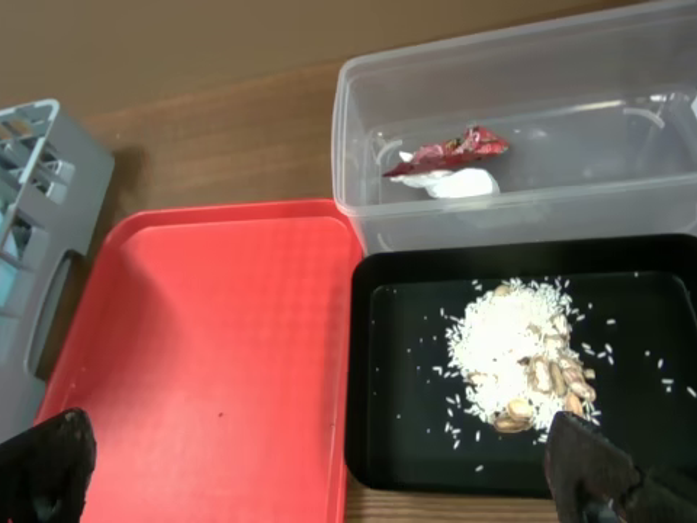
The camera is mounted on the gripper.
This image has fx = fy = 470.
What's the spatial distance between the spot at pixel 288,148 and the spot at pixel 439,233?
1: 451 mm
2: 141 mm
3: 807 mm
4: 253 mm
4
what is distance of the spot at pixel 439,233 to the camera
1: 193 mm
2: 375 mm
2
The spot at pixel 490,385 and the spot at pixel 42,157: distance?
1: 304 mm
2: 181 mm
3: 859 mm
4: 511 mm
4
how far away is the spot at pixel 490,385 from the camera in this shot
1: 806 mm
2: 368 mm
2
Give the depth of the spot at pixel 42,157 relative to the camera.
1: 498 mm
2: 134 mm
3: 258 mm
1
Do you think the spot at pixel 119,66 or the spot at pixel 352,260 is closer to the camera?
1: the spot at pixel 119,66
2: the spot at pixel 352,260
2
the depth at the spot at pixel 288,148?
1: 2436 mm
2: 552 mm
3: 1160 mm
2
